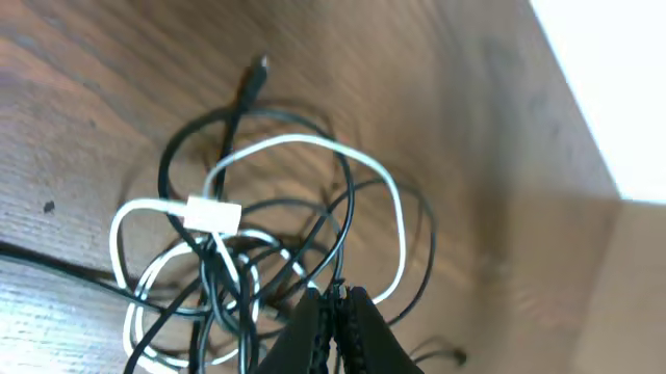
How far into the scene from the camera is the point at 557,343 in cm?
66.7

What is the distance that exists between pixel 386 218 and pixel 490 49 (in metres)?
0.226

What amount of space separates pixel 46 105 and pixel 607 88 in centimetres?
64.1

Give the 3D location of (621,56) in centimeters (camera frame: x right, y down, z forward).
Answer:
(36.8, -16.9, 43.0)

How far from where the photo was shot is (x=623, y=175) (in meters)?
0.696

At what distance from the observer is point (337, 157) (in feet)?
0.867

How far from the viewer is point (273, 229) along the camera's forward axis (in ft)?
0.789

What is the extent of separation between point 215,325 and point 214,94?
15.1 centimetres

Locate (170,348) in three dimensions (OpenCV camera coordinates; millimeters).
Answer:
(-104, 101, 210)

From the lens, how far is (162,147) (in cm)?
18.9

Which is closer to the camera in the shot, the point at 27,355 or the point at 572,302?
the point at 27,355

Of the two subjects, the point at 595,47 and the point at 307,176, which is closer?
the point at 307,176

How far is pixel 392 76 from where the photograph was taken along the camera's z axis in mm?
286

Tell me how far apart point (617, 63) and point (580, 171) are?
0.693ft

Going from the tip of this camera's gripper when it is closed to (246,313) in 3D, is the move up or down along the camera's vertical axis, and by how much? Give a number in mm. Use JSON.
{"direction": "down", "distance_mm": 47}

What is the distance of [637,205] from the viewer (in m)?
0.770

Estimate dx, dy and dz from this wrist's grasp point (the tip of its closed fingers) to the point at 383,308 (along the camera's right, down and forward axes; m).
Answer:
(0.047, 0.083, 0.232)

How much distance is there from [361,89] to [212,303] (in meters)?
0.188

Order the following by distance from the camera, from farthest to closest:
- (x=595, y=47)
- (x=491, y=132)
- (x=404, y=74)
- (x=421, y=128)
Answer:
(x=595, y=47) → (x=491, y=132) → (x=421, y=128) → (x=404, y=74)

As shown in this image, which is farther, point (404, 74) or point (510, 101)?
point (510, 101)

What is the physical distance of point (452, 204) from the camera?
36.9 cm

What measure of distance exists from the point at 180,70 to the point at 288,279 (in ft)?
0.525

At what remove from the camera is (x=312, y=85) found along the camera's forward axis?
0.241 m

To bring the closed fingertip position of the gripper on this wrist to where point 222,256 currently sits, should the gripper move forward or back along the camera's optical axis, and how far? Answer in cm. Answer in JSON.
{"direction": "forward", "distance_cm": 11.1}

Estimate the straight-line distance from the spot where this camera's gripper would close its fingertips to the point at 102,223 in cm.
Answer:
14.9

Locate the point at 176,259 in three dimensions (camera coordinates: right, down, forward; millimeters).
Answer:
(-97, 43, 204)

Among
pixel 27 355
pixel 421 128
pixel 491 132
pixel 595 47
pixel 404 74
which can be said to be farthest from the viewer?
pixel 595 47
